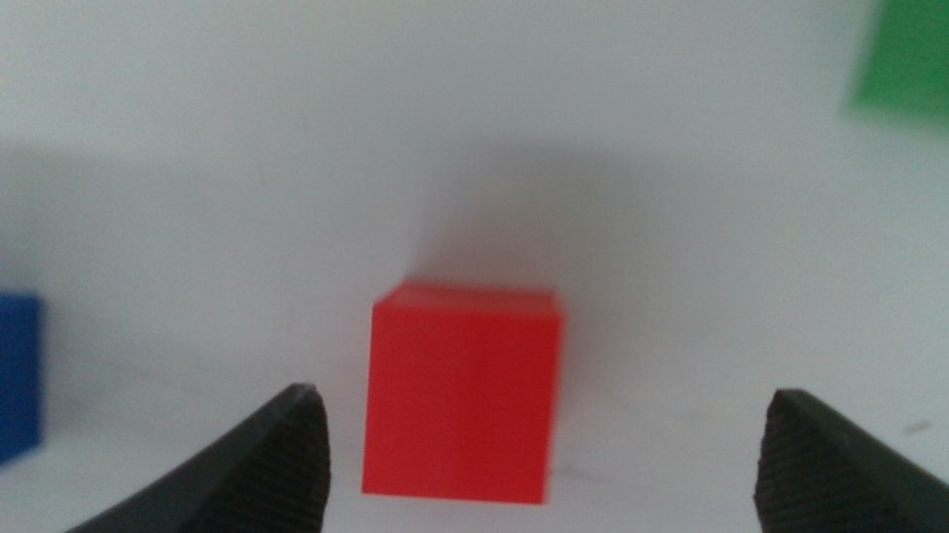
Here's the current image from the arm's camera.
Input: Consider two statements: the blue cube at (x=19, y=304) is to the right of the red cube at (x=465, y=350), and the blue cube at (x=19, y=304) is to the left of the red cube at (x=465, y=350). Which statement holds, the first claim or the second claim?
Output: The second claim
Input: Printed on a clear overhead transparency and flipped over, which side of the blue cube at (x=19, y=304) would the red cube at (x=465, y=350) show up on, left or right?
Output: Left
